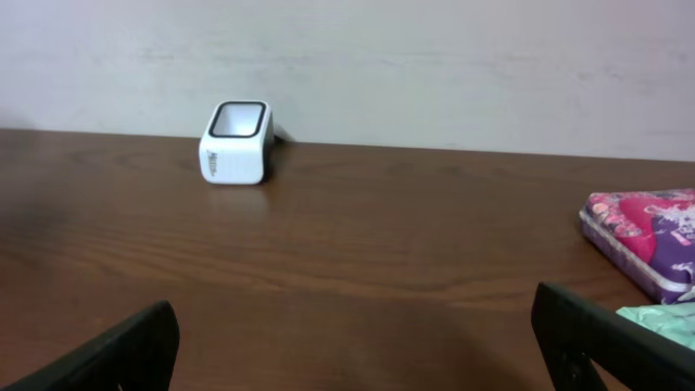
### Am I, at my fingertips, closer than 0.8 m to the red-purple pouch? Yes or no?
yes

